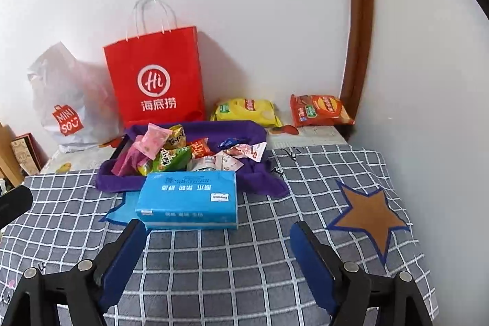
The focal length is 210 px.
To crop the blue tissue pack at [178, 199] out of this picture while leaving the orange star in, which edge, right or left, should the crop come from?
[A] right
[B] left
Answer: B
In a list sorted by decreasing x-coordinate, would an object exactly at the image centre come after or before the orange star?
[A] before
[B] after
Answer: B
